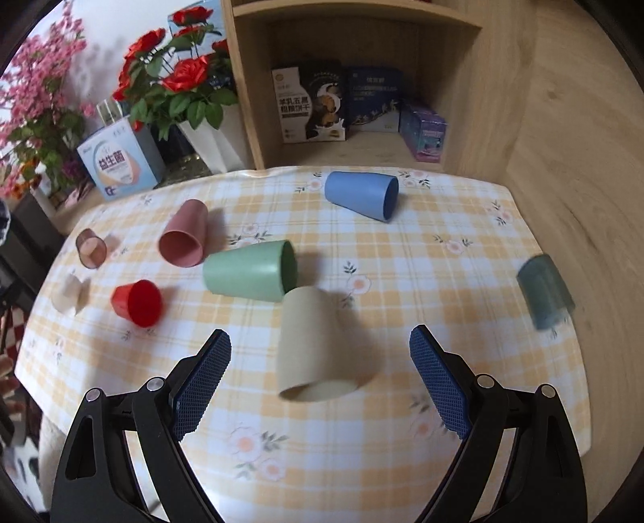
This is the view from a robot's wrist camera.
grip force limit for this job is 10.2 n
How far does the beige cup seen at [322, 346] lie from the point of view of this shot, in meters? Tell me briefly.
Approximately 0.202 meters.
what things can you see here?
there are several tipped-over cups on a checked tablecloth, some flowers, a few boxes and a black two-fingered gripper.
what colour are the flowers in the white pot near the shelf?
those flowers are red.
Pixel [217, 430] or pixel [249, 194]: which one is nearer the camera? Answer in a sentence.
Pretty sure it's pixel [217, 430].
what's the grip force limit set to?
the grip force limit is 10.2 n.
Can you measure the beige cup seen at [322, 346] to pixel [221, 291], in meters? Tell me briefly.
Around 0.154 meters, point to point.
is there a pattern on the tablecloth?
yes, there is
